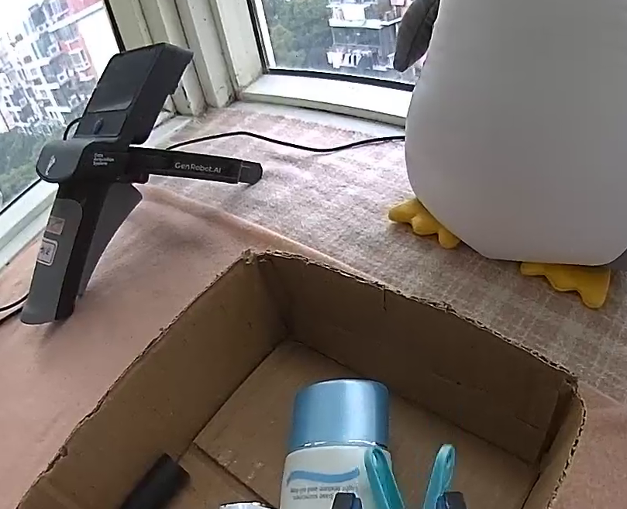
What depth would a depth sensor at the camera report for the surface at (499,417), in inches?

7.1 inches

What depth would a depth sensor at the camera report for the surface at (385,175), in inches?

15.0 inches

What depth would a depth sensor at the camera report for the torn cardboard box near (435,342), in inches?

7.4 inches

What depth would a depth sensor at the camera report for the surface at (541,376), in inches?

6.0 inches

What depth would a depth sensor at the camera report for the surface at (425,88), in inches?

10.6 inches

What depth would a depth sensor at the camera report for the surface at (216,105), in inches?

22.3 inches

Check: the surface at (573,102) nearer than 4 inches to camera? (Y/N)

N

Quick sanity check: the surface at (393,406) more than 3.8 inches out from the camera? (Y/N)

Y

